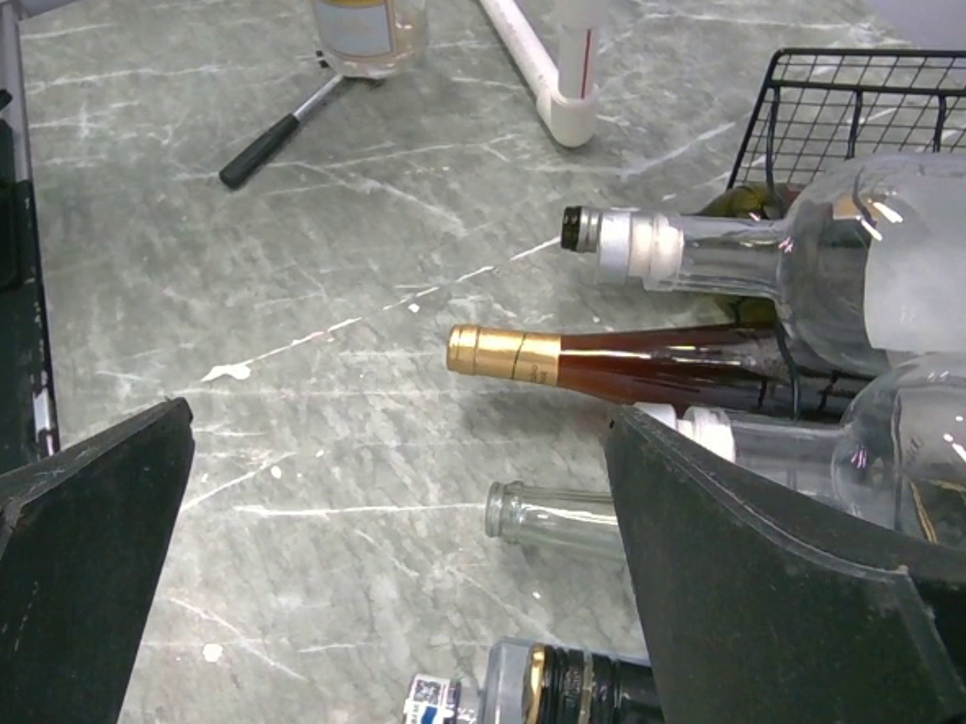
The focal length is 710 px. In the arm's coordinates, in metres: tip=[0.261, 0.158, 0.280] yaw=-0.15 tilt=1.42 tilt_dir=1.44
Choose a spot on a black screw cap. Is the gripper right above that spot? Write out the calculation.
Black screw cap: pixel (571, 229)
Spot straight below the gripper: (473, 629)
Gap right in the picture ≈ 0.071 m
Gap up in the picture ≈ 0.221 m
Picture right, in the arm's axes = (cos(yaw), sin(yaw)) = (cos(-0.15), sin(-0.15)) = (0.989, -0.149)
Picture up, in the arm's axes = (-sin(yaw), cos(yaw)) = (0.149, 0.989)
Move = gap right × picture right + gap up × picture up = 0.071 × (0.989, -0.149) + 0.221 × (0.149, 0.989) = (0.103, 0.208) m
New position = tip + move = (0.261, 0.158) + (0.103, 0.208) = (0.364, 0.366) m
Length of the move = √(0.103² + 0.208²) = 0.232 m
Lined up (within 0.02 m)? 0.232 ≥ 0.02, so no
